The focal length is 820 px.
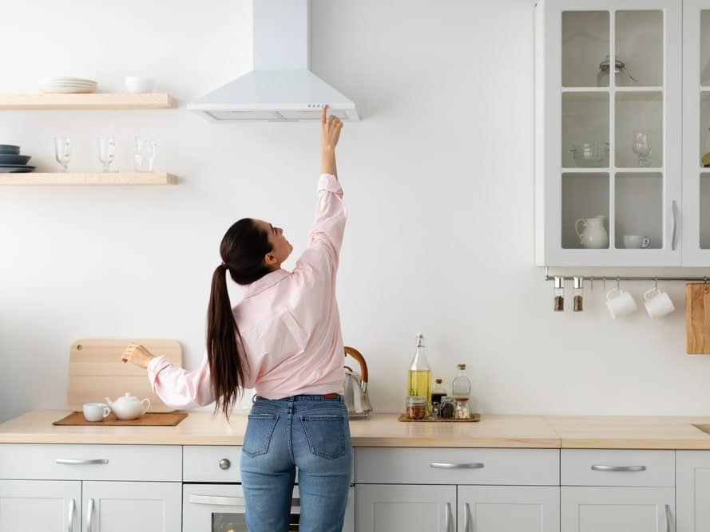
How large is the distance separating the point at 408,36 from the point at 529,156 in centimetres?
66

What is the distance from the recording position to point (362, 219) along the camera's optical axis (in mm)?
3176

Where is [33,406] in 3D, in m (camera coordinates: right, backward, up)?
(-1.29, -3.25, -0.56)

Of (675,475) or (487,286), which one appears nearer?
(675,475)

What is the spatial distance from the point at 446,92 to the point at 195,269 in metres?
1.20

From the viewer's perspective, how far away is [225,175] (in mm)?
3201

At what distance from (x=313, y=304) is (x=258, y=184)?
0.99 metres

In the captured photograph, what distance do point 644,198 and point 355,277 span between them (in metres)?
1.10

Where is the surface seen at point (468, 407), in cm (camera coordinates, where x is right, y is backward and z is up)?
(42, -301, -52)

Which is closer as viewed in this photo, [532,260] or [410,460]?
[410,460]

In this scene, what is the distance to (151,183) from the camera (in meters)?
3.01

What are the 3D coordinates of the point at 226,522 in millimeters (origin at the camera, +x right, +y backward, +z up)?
(-433, -2739, -862)

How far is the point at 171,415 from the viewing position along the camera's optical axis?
311cm

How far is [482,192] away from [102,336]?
1.61 m

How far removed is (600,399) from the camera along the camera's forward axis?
314 cm

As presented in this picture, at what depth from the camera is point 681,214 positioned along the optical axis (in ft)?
9.40

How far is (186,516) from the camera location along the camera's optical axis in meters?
2.71

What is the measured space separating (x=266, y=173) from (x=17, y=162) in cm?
93

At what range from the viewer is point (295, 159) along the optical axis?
10.4ft

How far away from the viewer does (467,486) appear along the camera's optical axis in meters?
2.68
